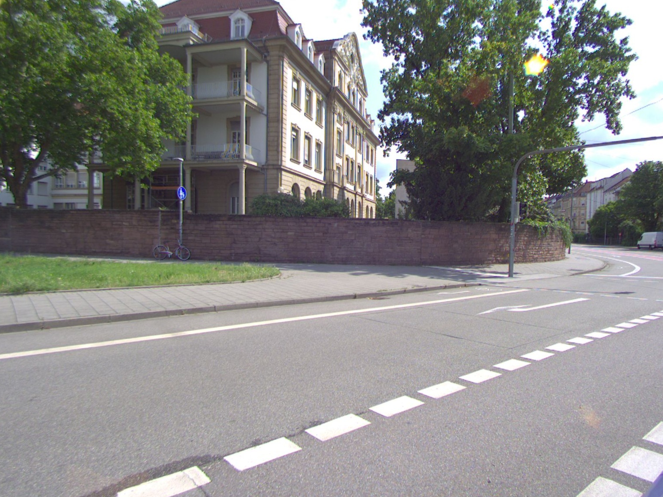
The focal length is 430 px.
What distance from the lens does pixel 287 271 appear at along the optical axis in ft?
53.9

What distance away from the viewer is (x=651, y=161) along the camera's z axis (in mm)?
76320

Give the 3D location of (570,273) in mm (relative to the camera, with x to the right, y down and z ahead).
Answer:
(11490, 1150, 20618)

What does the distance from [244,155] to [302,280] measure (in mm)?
22227

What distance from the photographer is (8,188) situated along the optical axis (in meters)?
26.0

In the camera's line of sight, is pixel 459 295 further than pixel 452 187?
No

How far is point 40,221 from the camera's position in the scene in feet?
75.2

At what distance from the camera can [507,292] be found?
13.0 metres

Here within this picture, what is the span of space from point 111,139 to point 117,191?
15172 mm

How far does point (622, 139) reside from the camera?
653 inches

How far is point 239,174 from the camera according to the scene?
1207 inches

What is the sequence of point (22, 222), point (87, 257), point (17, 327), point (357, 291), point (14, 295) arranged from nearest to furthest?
1. point (17, 327)
2. point (14, 295)
3. point (357, 291)
4. point (87, 257)
5. point (22, 222)

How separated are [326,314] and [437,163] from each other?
17.7m

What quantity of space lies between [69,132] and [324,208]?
13464 mm

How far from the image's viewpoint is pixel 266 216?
20.9 metres

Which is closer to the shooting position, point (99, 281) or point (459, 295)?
point (99, 281)

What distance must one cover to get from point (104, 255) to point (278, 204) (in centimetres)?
896

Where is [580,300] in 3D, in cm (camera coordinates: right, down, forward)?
(648, 130, 1117)

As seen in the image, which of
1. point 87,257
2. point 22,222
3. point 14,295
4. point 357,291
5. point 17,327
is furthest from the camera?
point 22,222

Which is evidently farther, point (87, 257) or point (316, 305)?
point (87, 257)

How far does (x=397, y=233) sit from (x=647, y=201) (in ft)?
244

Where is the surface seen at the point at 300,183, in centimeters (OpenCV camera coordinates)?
(-264, -537, 3689)

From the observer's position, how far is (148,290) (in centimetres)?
1075
